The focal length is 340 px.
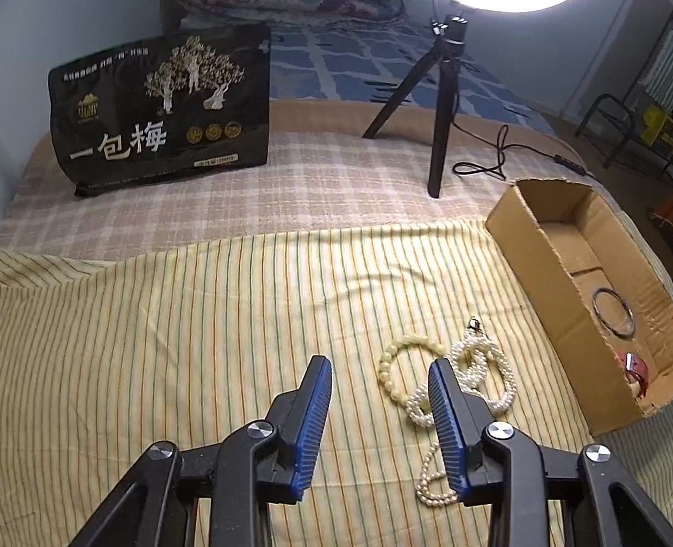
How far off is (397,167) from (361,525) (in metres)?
0.358

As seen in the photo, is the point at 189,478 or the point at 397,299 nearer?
the point at 189,478

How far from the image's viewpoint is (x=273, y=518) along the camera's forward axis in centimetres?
16.0

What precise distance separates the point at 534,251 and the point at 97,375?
0.370m

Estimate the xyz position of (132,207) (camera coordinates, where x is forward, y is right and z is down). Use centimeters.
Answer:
(28.4, -20.4, -6.5)

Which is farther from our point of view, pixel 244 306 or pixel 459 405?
pixel 244 306

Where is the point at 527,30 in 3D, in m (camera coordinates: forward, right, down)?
(1.215, 0.962, -1.325)

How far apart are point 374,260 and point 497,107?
0.595 m

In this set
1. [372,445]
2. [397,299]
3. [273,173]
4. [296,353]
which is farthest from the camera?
[273,173]

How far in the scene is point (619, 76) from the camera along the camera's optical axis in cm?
132.2

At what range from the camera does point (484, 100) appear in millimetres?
635

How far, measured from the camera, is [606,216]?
1.025 ft

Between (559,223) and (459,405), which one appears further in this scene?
(559,223)

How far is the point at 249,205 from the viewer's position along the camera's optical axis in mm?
306

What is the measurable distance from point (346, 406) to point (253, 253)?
0.143 metres

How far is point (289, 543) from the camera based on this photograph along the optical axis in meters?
0.152

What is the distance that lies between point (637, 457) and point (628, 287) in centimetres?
20.6

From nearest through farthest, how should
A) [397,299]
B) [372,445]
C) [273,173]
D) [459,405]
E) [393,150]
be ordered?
[459,405] < [372,445] < [397,299] < [273,173] < [393,150]

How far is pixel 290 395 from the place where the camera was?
3.89 inches

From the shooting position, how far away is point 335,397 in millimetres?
213

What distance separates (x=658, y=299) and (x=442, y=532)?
1.137 feet

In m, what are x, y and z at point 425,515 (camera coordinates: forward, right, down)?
(0.169, 0.053, 0.156)

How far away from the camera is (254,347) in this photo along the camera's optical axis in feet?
0.744
